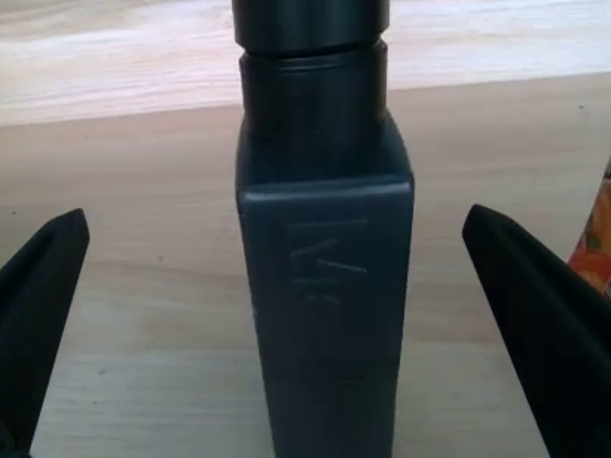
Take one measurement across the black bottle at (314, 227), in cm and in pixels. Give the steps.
Physical size ~ 3.1 cm
Opposite edges: (241, 230), (410, 225)
Apparent size = sqrt((410 - 241)**2 + (230 - 225)**2) = 169 px
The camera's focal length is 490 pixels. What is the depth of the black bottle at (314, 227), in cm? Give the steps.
Depth = focal length * physical size / apparent size = 490 * 3.1 / 169 = 9.0 cm
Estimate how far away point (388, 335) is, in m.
0.105
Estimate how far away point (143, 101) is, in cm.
41.6
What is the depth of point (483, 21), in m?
0.358
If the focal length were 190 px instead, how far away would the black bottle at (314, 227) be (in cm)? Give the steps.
Depth = focal length * physical size / apparent size = 190 * 3.1 / 169 = 3.5 cm
